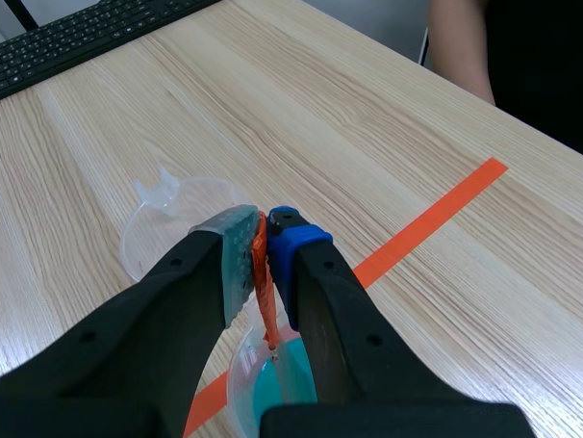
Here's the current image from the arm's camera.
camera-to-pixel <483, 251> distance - 32.1 cm
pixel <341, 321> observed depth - 7.1 cm
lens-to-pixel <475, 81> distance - 53.0 cm
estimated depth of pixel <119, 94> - 50.4 cm
